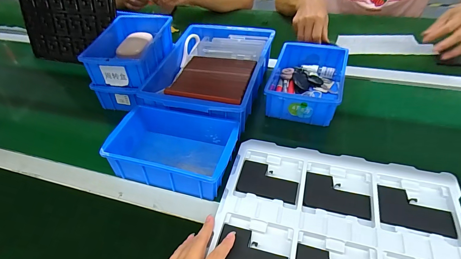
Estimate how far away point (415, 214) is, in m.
0.382
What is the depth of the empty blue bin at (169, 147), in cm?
47.8
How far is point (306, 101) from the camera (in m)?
0.544
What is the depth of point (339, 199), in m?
0.410
